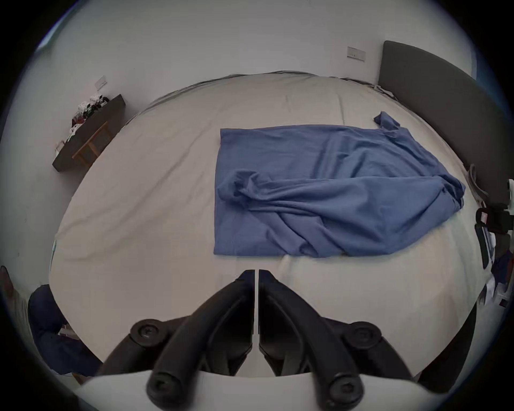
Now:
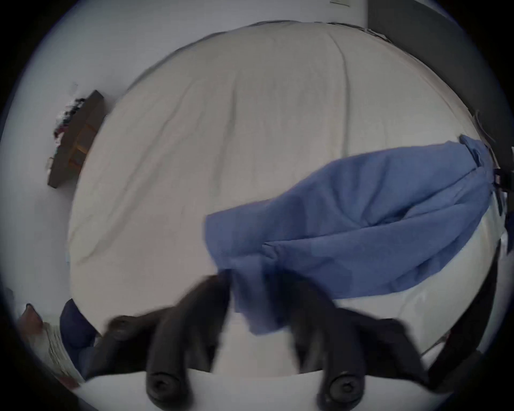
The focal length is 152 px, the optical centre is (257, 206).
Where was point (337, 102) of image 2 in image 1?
[321, 176]
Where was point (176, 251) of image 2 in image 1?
[157, 286]
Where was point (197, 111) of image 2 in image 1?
[198, 161]
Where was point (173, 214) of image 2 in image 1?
[160, 255]
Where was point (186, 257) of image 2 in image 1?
[165, 294]
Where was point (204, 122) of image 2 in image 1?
[201, 175]
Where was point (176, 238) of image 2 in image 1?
[159, 275]
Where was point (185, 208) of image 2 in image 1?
[171, 253]
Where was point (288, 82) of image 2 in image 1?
[282, 149]
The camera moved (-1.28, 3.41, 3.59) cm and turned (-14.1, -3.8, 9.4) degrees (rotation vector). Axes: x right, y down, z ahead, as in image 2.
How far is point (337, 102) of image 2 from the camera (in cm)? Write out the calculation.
Same point in image 1: (321, 176)
Lens distortion: too large to triangulate
Estimated depth ~ 17.5 cm
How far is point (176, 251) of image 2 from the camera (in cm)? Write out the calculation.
Same point in image 1: (157, 286)
Lens distortion: too large to triangulate
Estimated depth ~ 16.5 cm
